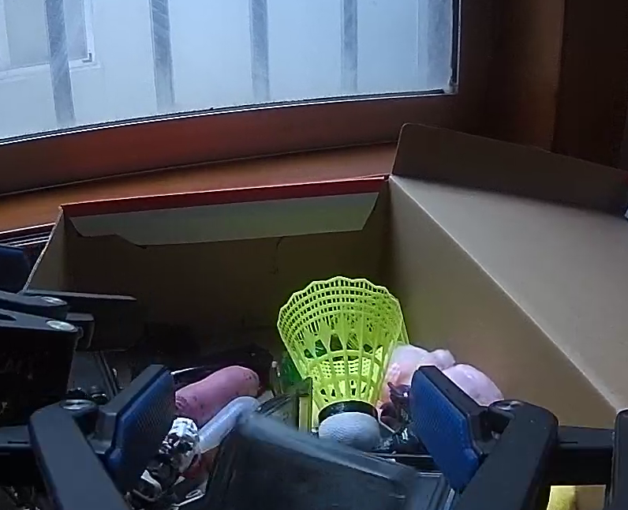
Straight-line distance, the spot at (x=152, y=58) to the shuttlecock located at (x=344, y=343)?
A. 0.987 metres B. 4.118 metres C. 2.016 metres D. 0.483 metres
D

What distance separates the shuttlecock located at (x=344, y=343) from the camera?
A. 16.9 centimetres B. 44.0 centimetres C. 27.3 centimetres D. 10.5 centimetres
C

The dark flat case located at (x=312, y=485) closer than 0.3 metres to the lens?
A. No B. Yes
B

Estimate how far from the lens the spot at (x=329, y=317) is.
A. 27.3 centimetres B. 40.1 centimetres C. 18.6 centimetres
A

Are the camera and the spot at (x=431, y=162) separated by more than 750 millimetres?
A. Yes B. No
B

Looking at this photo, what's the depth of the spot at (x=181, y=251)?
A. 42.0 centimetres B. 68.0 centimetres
A

